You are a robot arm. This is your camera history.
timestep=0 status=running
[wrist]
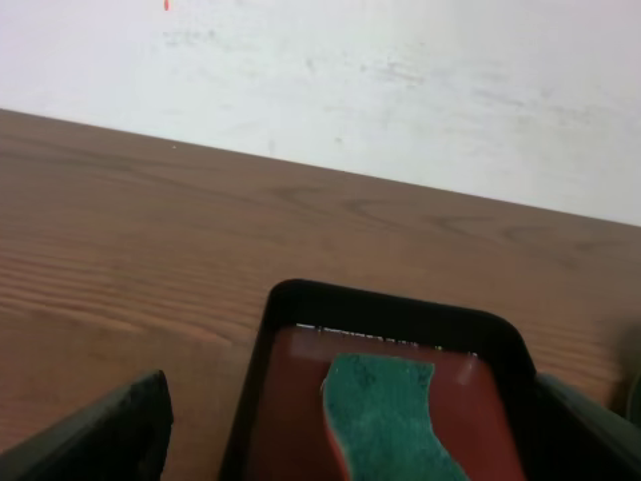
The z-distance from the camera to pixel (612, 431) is 64 mm.
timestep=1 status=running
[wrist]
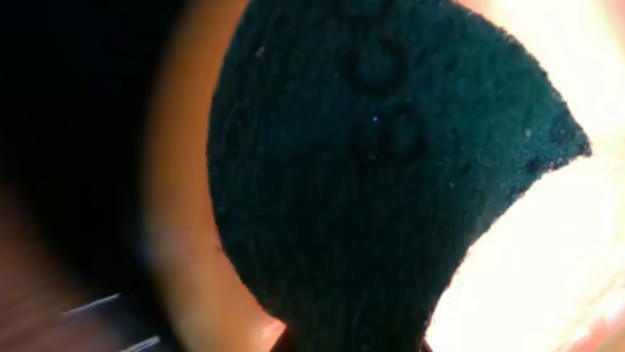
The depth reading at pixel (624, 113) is 131 mm.
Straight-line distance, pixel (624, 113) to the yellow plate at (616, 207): 33 mm.
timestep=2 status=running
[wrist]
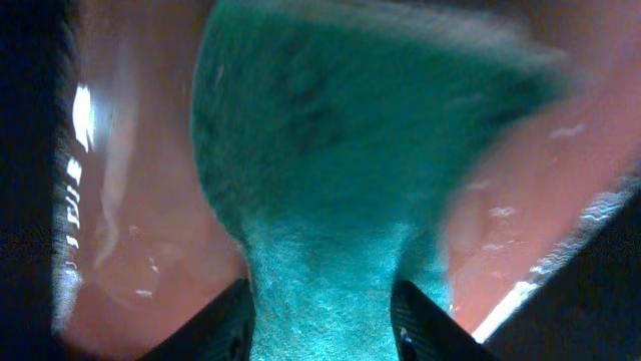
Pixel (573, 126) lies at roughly 99 mm from the camera.
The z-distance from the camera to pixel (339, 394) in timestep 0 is 255 mm.
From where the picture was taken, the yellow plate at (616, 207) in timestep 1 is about 141 mm away.
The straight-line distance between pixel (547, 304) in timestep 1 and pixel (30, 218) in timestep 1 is 165 mm.
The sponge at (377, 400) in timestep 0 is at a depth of 255 mm.
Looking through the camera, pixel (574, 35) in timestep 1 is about 120 mm away.
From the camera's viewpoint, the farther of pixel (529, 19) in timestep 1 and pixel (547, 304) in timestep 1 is pixel (547, 304) in timestep 1.
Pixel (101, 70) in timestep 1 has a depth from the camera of 108 mm.
